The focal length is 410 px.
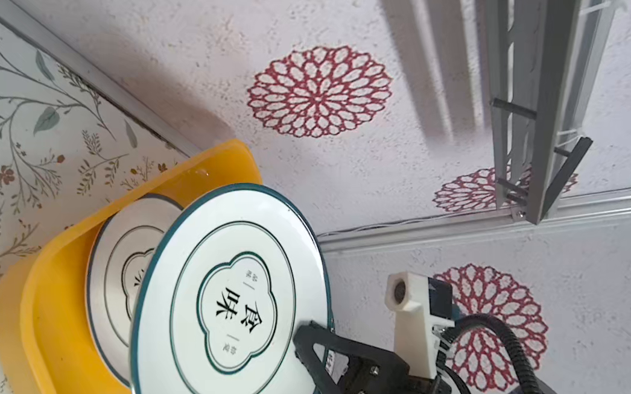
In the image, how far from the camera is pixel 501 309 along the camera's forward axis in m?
0.808

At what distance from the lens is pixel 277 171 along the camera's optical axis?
2.204ft

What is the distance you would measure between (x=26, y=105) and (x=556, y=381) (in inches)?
33.25

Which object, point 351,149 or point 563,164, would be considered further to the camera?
point 351,149

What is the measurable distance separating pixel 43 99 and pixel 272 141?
321 mm

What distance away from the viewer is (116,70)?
417mm

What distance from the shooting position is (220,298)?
266 mm

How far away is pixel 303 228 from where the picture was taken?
1.053 feet

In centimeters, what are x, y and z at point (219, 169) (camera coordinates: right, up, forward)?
(-12.6, 3.3, 50.2)

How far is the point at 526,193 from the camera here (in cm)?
46.2

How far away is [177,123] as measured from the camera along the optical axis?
0.514 metres

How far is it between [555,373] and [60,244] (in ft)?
2.594

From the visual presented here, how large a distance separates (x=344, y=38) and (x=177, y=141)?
24.0 cm

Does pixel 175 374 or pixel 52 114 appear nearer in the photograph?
pixel 175 374

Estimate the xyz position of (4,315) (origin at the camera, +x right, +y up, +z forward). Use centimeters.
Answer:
(-18.9, -6.8, 21.4)

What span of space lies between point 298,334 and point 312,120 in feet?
0.989

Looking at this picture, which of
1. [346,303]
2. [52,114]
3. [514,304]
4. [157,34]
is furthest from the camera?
[346,303]

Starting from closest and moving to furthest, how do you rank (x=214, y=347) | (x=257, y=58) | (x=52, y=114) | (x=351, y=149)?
(x=214, y=347) < (x=52, y=114) < (x=257, y=58) < (x=351, y=149)

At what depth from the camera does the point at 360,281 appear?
914 millimetres

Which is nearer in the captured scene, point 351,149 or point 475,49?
point 475,49

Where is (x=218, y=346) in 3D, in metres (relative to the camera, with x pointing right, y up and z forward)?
(-0.067, -0.094, 0.262)

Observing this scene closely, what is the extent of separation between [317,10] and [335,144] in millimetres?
242

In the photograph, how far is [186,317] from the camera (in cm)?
24.0
